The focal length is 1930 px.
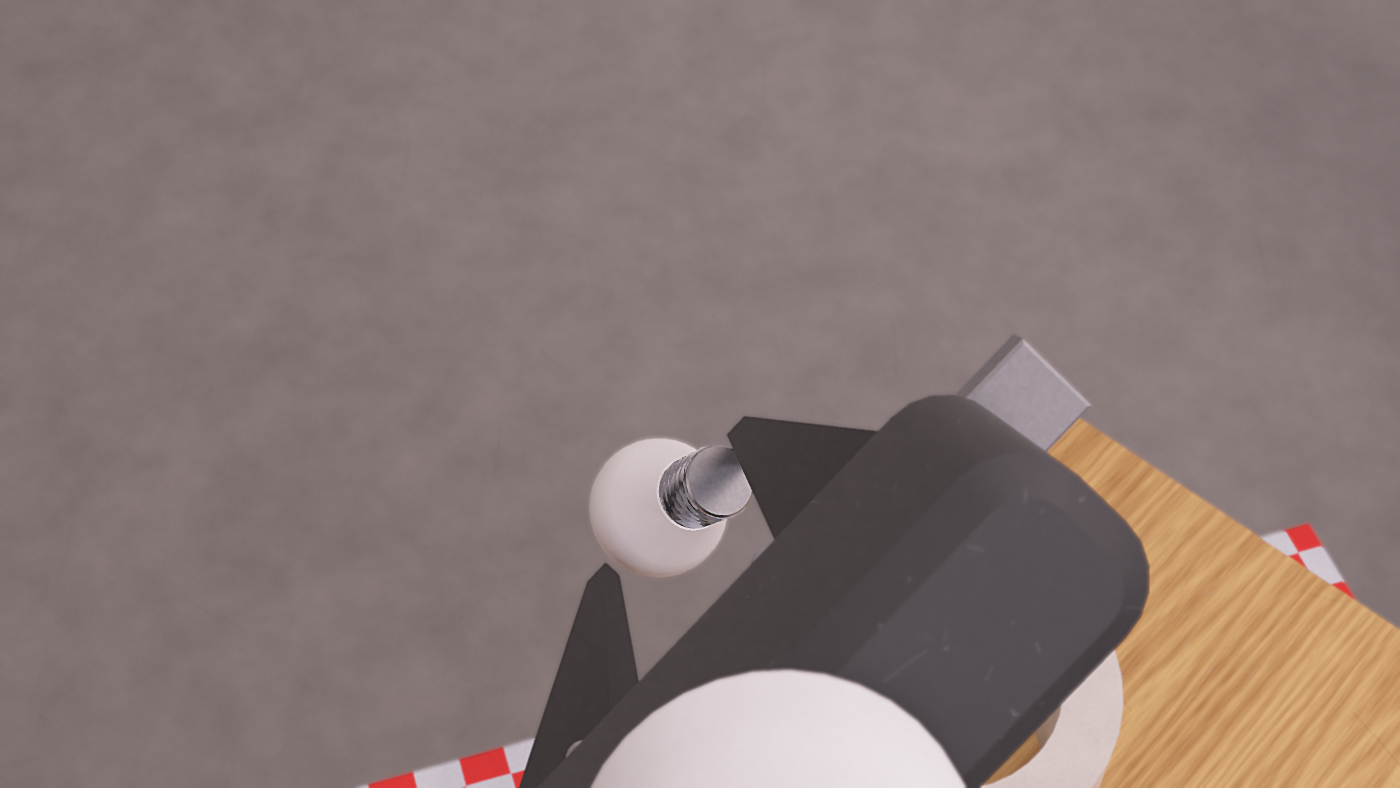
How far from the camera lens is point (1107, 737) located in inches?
22.72

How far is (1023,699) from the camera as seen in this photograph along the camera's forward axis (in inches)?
7.74

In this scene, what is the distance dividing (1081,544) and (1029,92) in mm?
1722

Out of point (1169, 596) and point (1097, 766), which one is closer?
point (1097, 766)

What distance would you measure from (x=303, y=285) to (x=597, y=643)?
143.8cm

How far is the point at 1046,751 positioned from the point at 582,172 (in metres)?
1.279

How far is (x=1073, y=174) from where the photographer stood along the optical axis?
179.9 cm

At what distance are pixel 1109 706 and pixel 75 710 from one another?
41.71 inches

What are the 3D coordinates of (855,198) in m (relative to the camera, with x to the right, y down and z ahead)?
(0.143, -0.180, 1.778)

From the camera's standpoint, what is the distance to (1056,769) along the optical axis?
57.1 cm

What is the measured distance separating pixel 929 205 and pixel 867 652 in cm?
160.3

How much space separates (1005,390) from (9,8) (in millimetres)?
1881

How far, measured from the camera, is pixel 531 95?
6.099ft

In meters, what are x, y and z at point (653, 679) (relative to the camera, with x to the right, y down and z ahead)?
(-0.006, 0.035, 0.233)

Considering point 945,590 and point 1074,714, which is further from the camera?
point 1074,714

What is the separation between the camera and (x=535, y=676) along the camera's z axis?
1470 millimetres

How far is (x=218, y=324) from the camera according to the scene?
66.19 inches

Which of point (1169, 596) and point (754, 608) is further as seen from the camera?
point (1169, 596)

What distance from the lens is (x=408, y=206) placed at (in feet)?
5.802

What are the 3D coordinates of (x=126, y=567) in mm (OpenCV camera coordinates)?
(-454, 137, 1528)

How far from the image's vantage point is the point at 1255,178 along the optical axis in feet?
5.895

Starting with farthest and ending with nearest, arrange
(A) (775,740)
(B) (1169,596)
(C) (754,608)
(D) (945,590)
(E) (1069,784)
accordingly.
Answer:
(B) (1169,596) > (E) (1069,784) > (C) (754,608) > (D) (945,590) > (A) (775,740)

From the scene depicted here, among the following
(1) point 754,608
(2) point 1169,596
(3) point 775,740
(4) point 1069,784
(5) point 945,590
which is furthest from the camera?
(2) point 1169,596
